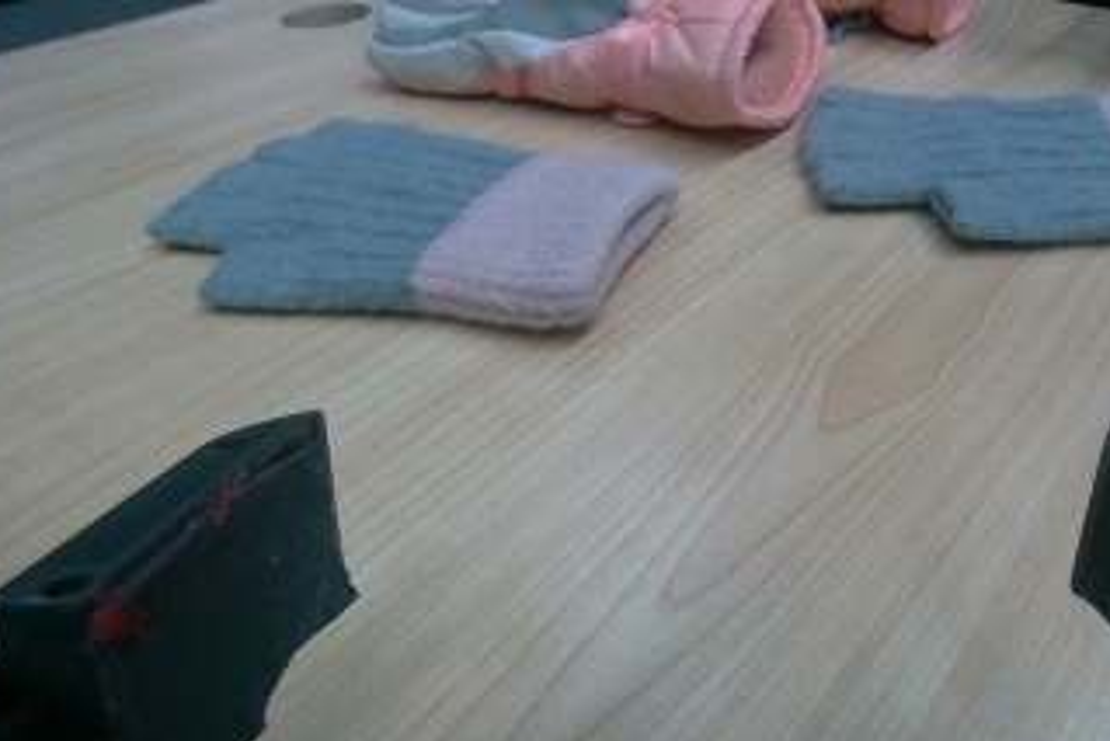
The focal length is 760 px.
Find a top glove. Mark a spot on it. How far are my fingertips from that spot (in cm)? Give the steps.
Where the fingertips would meet: pixel (701, 468), depth ≈ 11.4 cm
Top glove: pixel (701, 60), depth ≈ 26.1 cm
Ahead = object depth - fingertip depth = 26.1 - 11.4 = 14.7 cm
Right of the fingertips ≈ 1.3 cm
Down from the fingertips ≈ -13.1 cm
Distance = sqrt(ahead^2 + right^2 + down^2) = sqrt(14.7^2 + 1.3^2 + (-13.1)^2) = 19.7 cm
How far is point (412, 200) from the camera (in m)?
0.239
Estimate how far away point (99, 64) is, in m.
0.379
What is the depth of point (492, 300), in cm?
20.2
